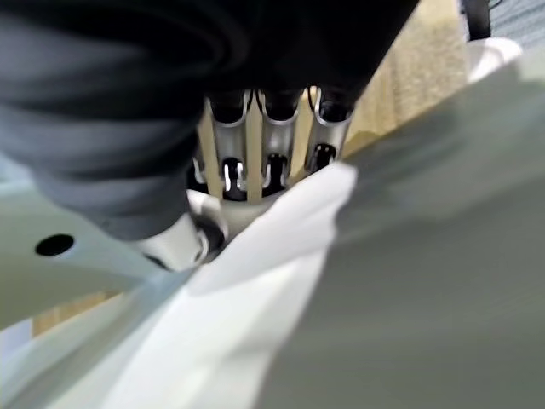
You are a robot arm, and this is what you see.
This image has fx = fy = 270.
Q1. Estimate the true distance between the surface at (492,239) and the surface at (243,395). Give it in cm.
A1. 8 cm

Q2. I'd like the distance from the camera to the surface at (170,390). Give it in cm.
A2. 9 cm

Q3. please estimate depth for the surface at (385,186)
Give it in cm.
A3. 11 cm

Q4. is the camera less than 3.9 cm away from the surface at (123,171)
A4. no

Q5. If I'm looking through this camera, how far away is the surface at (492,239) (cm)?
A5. 7 cm

